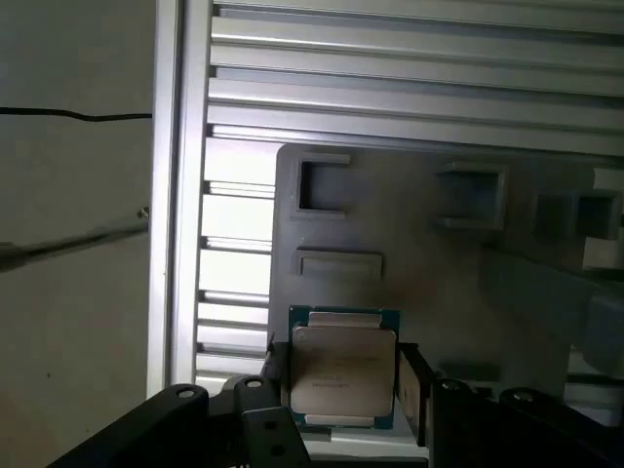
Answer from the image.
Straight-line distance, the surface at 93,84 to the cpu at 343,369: 121.8 centimetres.
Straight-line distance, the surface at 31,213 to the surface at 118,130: 36.2 centimetres.
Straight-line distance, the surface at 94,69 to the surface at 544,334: 124.2 centimetres.
